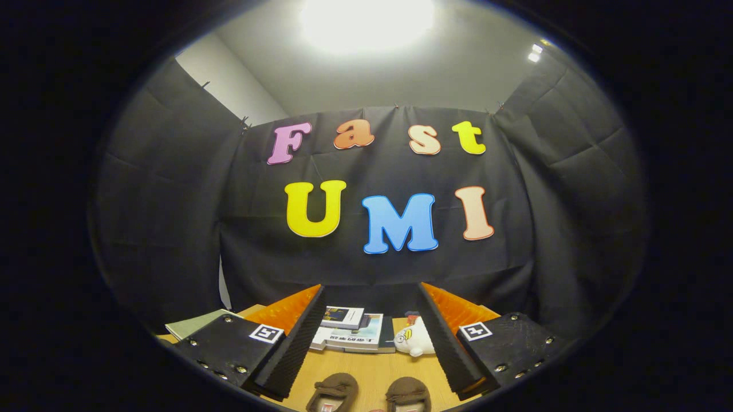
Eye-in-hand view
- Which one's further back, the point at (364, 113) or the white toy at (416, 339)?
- The point at (364, 113)
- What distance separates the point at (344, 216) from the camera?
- 917 mm
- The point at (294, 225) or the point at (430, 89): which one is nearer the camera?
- The point at (294, 225)
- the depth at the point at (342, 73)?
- 1622 mm
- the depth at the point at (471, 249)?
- 802 mm
